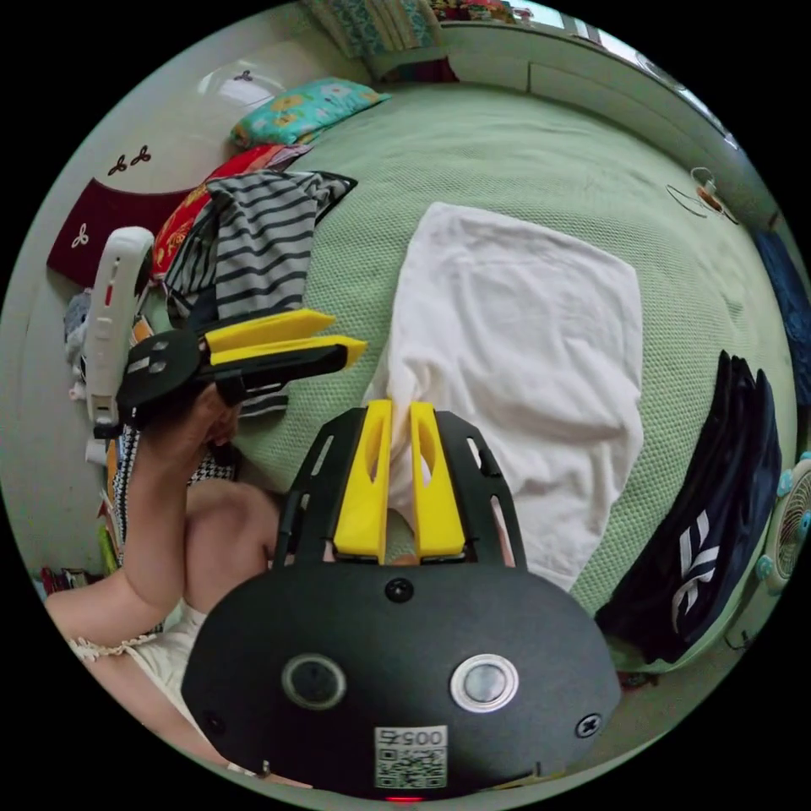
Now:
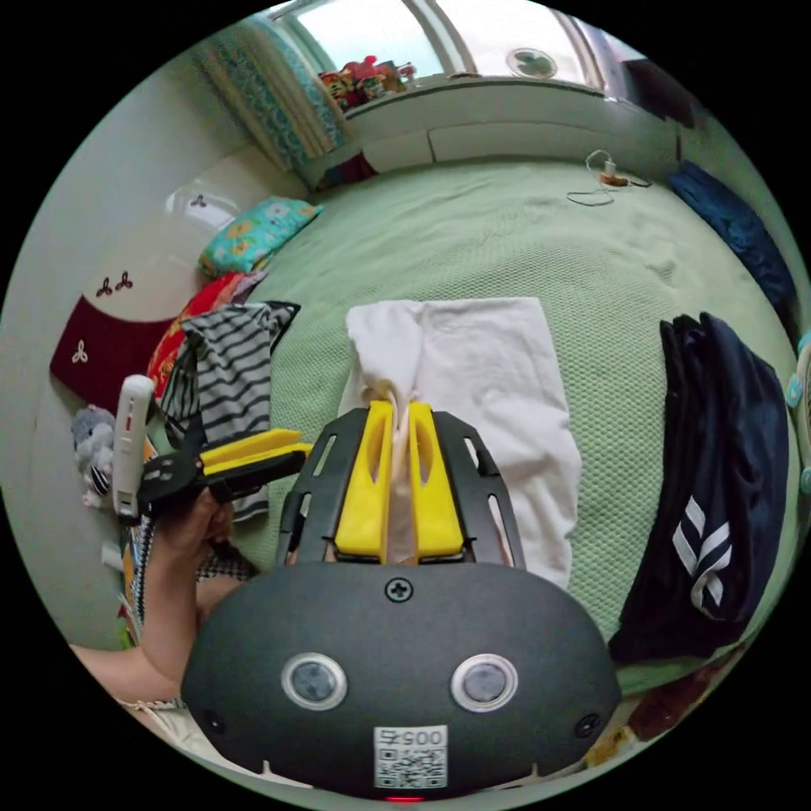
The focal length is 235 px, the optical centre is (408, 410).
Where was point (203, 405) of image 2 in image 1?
[219, 276]
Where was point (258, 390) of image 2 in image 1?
[294, 265]
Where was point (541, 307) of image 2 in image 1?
[637, 279]
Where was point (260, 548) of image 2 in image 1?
[269, 449]
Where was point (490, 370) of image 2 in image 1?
[581, 318]
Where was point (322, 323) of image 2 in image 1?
[386, 205]
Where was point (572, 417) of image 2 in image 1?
[641, 398]
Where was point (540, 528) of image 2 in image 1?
[593, 490]
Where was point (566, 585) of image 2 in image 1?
[594, 549]
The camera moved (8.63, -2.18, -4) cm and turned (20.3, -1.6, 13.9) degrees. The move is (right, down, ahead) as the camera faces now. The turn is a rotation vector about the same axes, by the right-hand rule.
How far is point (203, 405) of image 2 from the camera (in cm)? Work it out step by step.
In image 1: (219, 276)
Lens distortion: too large to triangulate
Estimated depth ≈ 39.3 cm
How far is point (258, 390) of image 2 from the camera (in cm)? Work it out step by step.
In image 1: (294, 265)
Lens distortion: too large to triangulate
Estimated depth ≈ 41.1 cm
